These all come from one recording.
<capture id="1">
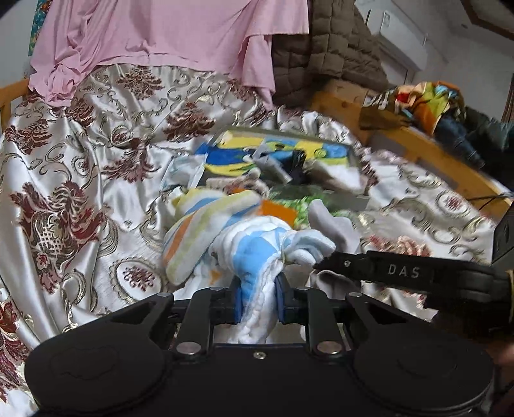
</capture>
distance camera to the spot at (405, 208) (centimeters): 46.4
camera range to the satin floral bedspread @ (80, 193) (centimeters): 29.5
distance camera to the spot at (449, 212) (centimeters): 39.4
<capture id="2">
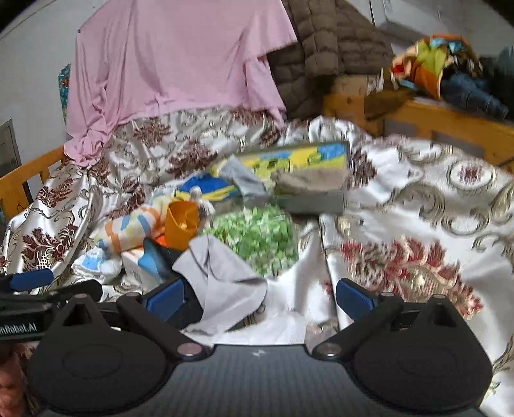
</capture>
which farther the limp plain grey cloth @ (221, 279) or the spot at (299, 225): spot at (299, 225)
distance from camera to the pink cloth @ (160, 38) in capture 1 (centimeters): 75.3
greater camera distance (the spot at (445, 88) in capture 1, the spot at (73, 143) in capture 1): spot at (445, 88) in capture 1
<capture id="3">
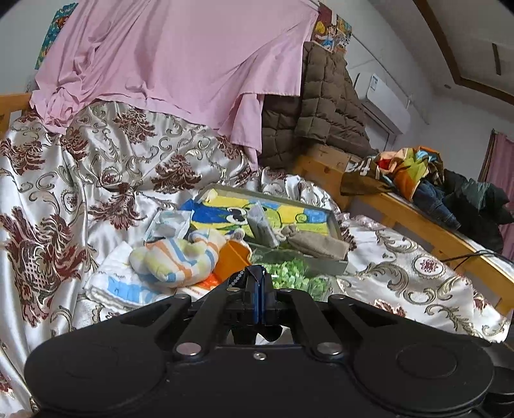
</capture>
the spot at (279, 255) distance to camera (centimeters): 41.8
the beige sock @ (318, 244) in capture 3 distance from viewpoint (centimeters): 45.8
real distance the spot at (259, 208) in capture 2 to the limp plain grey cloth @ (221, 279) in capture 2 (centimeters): 14.7
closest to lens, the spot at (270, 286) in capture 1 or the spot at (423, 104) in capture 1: spot at (270, 286) in capture 1
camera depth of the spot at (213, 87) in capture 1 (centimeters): 70.4
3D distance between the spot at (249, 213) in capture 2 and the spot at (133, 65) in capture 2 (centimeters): 116.7
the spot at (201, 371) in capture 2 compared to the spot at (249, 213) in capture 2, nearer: spot at (201, 371) in capture 2
